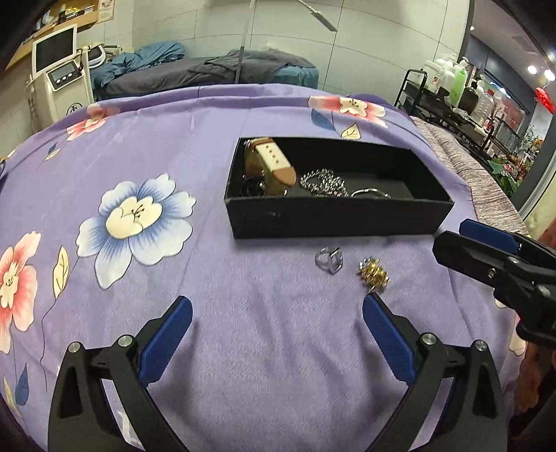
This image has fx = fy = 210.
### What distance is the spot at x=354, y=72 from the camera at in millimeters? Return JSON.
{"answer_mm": 958}

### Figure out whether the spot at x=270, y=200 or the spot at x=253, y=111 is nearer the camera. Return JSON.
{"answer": "spot at x=270, y=200"}

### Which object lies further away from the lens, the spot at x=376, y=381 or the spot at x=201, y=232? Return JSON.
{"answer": "spot at x=201, y=232"}

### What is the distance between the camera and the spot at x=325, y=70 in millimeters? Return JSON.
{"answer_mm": 1026}

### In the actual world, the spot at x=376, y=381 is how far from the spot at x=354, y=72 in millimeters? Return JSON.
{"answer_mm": 1442}

